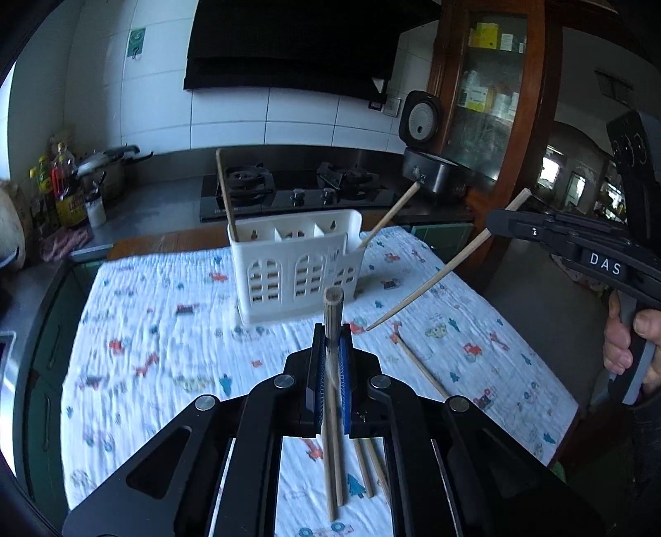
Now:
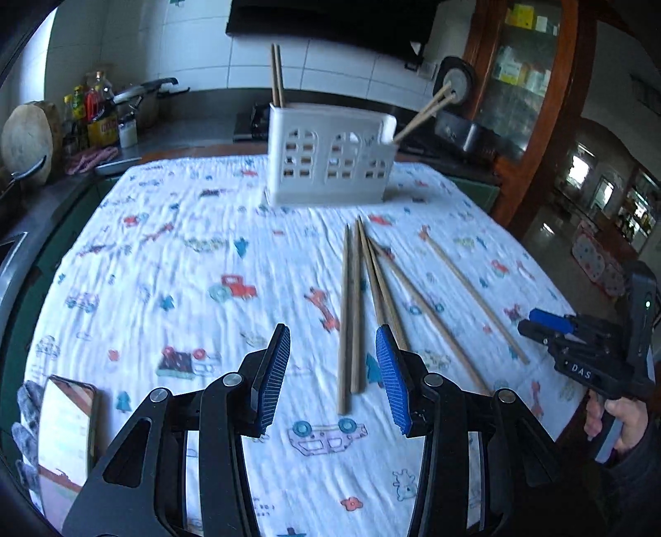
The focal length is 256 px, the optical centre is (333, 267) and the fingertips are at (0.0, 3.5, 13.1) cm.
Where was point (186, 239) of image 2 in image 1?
[174, 376]
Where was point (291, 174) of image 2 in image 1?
[260, 299]
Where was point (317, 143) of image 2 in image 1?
[282, 270]
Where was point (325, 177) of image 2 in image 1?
[293, 296]
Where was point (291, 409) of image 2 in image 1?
[295, 521]
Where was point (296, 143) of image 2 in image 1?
[259, 273]
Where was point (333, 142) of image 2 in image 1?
[297, 265]
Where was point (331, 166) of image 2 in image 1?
[299, 286]
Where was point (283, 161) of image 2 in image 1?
[249, 290]
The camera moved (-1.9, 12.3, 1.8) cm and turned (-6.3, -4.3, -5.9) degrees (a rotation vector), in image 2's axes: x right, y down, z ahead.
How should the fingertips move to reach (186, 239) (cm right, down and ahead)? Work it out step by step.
Same point in image 1: (174, 376)
Lens distortion: too large to triangulate
Depth by eye ≈ 27.0 cm
Right of the camera ≈ -17.7 cm
Down from the camera ≈ -3.3 cm
Offset = (right, down, depth) − fingertips = (-17.7, -3.3, 27.0) − (0.0, 3.5, 13.1) = (-17.7, -6.8, 13.9) cm
Would the fingertips close on that exact spot? no
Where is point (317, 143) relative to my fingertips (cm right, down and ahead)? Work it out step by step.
Same point in image 1: (282, 270)
Lens distortion: too large to triangulate
Depth by eye ≈ 30.3 cm
Right of the camera ≈ -2.0 cm
Down from the camera ≈ -15.9 cm
Offset = (right, down, depth) − fingertips = (-2.0, -15.9, 30.3) − (0.0, 3.5, 13.1) = (-2.0, -19.4, 17.2) cm
Would the fingertips close on that exact spot? no
